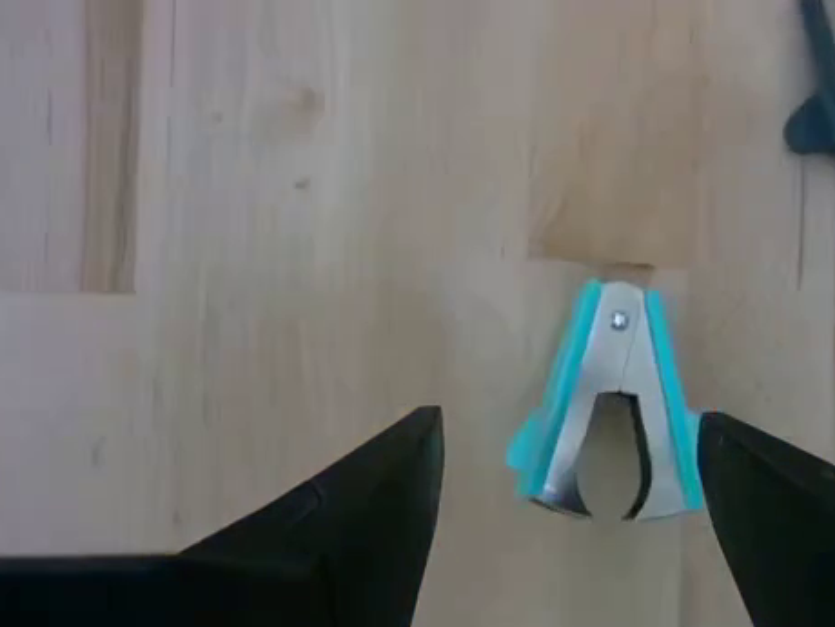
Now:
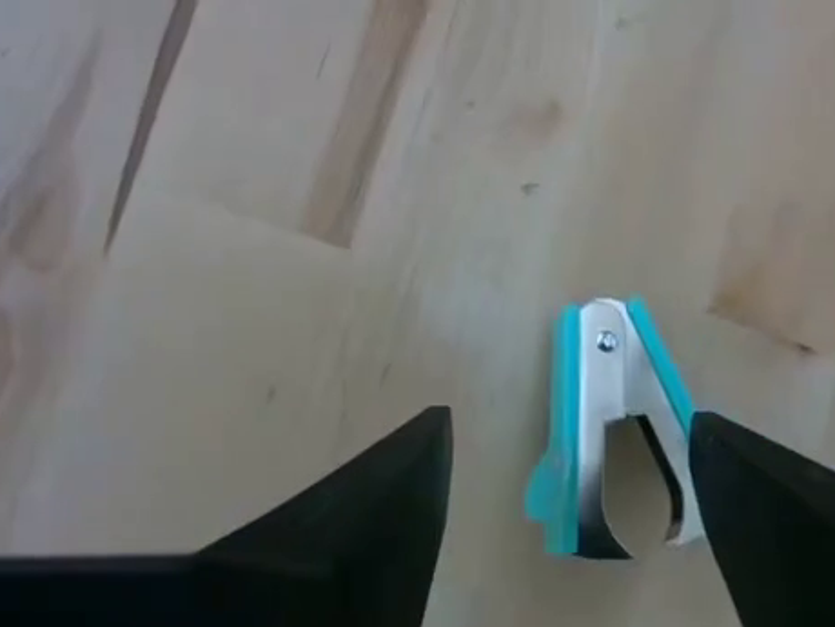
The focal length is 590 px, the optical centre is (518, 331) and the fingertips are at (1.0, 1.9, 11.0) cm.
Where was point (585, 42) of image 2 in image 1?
[324, 18]
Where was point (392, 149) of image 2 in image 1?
[150, 186]
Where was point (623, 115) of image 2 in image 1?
[384, 81]
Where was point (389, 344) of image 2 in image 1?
[202, 369]
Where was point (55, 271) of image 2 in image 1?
out of view
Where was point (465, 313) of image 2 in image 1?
[270, 322]
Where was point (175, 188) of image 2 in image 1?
out of view
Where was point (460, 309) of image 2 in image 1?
[264, 320]
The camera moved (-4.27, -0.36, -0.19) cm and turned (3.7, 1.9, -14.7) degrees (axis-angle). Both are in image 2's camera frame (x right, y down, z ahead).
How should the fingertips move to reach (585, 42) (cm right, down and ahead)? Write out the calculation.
Same point in image 1: (324, 18)
Lens distortion: small
With the camera's turn undone = (324, 18) rotated by (-3.7, -1.9, 14.7) degrees = (389, 22)
Disparity in x = 389 - 585 = -196 px
Pixels from centre = 389 - 518 = -129 px
Depth = (focal length × move right - pixels from centre × move ahead) / disparity = (590 × (-4.27) - (-129) × (-0.19)) / (-196) = (-2519.3 - 24.51) / (-196) = -2543.81 / (-196) = 13.0 cm
Right of the camera = (x - centre x) × depth / focal length = (585 - 518) × 13.0 / 590 = 1.5 cm
Down from the camera = (y - centre y) × depth / focal length = (42 - 331) × 13.0 / 590 = -6.4 cm
Offset = (right, down, depth) - fingertips = (1.5, -6.4, 13.0) - (1.0, 1.9, 11.0) = (0.5, -8.3, 2.0) cm
If I closed now, would that point be between the fingertips? no
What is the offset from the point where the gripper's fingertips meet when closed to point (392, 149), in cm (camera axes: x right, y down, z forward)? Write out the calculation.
Same point in image 1: (150, 186)
Lens distortion: small
With the camera's turn undone = (150, 186) rotated by (-3.7, -1.9, 14.7) degrees = (174, 132)
Disparity in x = 174 - 392 = -218 px
Pixels from centre = 174 - 518 = -344 px
Depth = (focal length × move right - pixels from centre × move ahead) / disparity = (590 × (-4.27) - (-344) × (-0.19)) / (-218) = (-2519.3 - 65.36) / (-218) = -2584.66 / (-218) = 11.9 cm
Right of the camera = (x - centre x) × depth / focal length = (392 - 518) × 11.9 / 590 = -2.5 cm
Down from the camera = (y - centre y) × depth / focal length = (149 - 331) × 11.9 / 590 = -3.7 cm
Offset = (right, down, depth) - fingertips = (-2.5, -3.7, 11.9) - (1.0, 1.9, 11.0) = (-3.5, -5.6, 0.9) cm
If I closed now, would that point be between the fingertips? no
